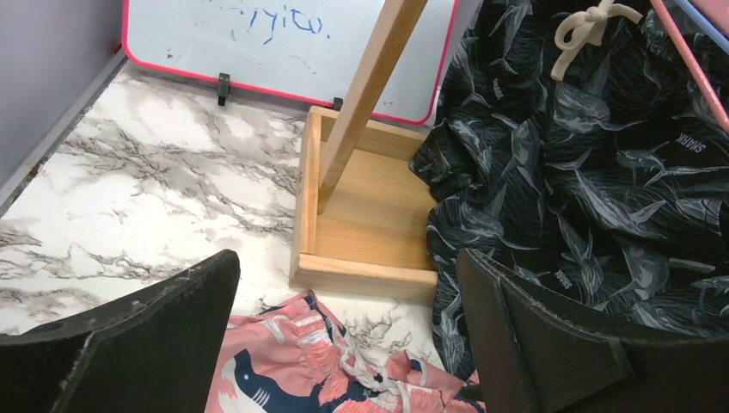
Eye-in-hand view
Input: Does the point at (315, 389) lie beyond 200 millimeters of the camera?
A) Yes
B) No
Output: A
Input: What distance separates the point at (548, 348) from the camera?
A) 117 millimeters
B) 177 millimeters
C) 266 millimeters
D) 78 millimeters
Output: D
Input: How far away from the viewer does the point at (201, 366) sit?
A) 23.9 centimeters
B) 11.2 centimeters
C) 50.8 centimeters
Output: B
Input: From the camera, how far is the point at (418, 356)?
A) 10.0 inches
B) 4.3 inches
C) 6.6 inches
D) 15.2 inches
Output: D
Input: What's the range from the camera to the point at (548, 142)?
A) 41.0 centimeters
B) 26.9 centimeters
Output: A
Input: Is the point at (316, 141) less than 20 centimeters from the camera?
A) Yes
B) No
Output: B
